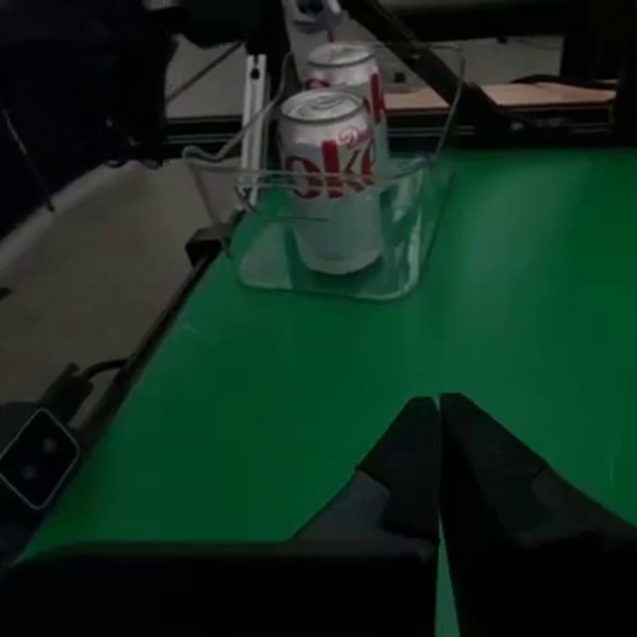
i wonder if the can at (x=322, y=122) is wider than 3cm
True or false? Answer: true
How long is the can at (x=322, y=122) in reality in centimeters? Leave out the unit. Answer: 12.8
